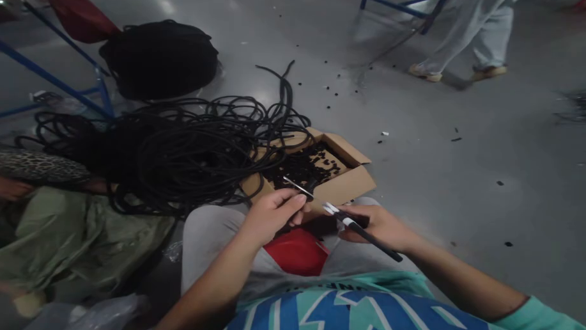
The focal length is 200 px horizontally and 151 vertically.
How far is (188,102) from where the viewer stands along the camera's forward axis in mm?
1487

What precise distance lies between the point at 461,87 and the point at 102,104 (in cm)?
243.2

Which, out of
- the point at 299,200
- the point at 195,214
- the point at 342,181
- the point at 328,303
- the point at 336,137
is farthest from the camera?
the point at 336,137

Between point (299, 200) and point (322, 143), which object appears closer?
point (299, 200)

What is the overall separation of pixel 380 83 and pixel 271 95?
79.0 centimetres

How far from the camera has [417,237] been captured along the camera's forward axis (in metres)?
0.25

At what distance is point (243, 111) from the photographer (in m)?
1.35

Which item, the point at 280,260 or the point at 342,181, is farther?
the point at 342,181

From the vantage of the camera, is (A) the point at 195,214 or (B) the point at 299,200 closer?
(B) the point at 299,200

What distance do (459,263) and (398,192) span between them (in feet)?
2.97

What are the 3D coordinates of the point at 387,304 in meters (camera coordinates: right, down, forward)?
(0.089, 0.172, 0.187)

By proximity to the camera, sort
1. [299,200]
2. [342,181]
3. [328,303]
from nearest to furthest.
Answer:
1. [328,303]
2. [299,200]
3. [342,181]

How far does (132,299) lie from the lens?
0.34 meters

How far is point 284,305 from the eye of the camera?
0.19m

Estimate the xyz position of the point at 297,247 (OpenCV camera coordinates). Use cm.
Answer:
(1.2, 26.0, 47.9)

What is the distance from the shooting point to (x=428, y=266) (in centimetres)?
24.4

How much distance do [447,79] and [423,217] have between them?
1.31 m

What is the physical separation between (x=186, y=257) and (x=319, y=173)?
0.76 metres

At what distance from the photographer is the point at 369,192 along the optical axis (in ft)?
3.32

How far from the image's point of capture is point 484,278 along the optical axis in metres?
0.23

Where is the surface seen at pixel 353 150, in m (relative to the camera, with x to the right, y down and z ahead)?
(0.316, -0.099, 1.064)

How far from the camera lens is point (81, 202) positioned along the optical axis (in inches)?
31.80

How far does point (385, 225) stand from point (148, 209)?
112.8 cm
